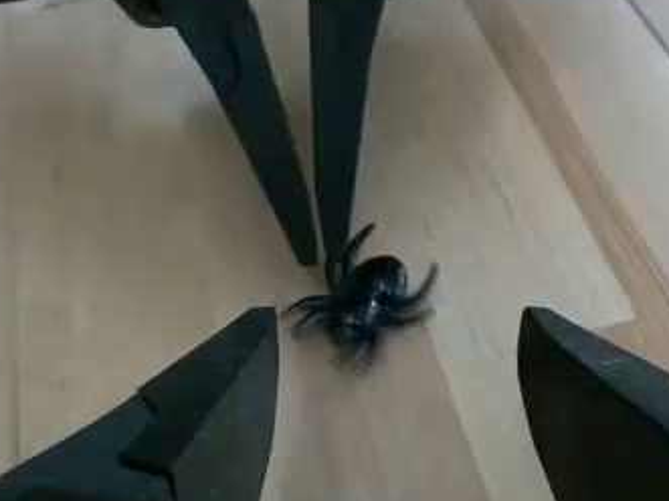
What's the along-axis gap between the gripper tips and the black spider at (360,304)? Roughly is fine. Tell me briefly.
Still 1 inch.
